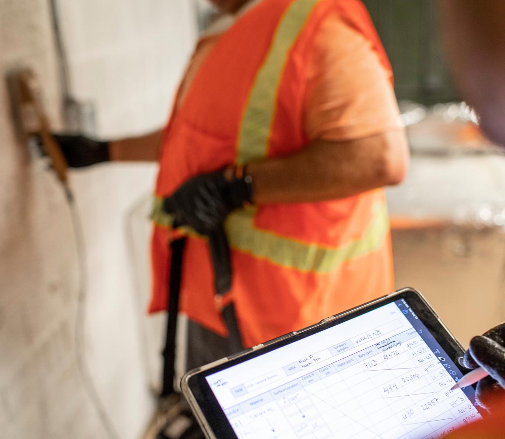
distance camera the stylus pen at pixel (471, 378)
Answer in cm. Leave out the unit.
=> 95.1
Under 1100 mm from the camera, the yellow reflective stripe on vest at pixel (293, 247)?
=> no
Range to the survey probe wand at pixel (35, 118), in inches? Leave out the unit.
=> 58.6
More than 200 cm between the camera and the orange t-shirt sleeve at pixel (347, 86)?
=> no
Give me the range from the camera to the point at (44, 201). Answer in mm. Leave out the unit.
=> 1551
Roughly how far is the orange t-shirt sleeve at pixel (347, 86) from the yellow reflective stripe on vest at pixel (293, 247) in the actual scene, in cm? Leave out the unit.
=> 32.5
